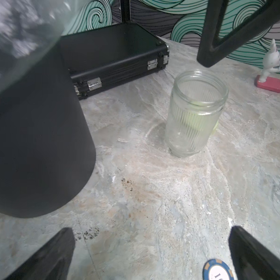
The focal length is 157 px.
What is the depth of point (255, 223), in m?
0.249
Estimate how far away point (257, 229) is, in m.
0.244
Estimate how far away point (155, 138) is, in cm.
33.6
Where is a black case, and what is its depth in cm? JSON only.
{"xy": [114, 60], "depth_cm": 39.2}
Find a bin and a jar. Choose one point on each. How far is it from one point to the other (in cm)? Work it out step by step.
Bin: pixel (14, 145), depth ≈ 14.0 cm
Jar: pixel (194, 114), depth ≈ 22.6 cm
Difference across the image ≈ 18.8 cm
Depth difference = 22.6 - 14.0 = 8.6 cm
Straight-line distance = √(difference across the image² + depth difference²) = √(18.8² + 8.6²) = 20.7 cm
